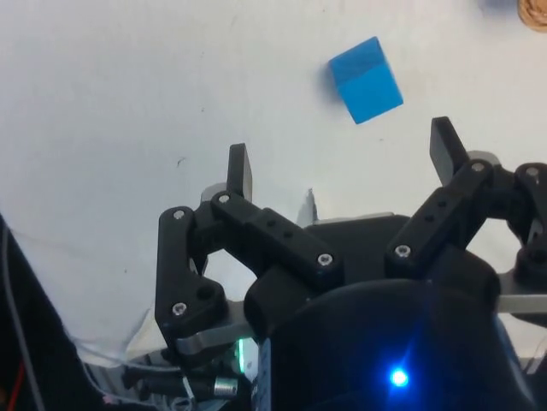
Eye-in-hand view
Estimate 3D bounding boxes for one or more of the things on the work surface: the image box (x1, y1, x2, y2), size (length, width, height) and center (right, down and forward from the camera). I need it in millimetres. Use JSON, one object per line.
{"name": "blue cube", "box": [329, 37, 403, 123], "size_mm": [51, 49, 49], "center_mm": [88, -121, 499]}

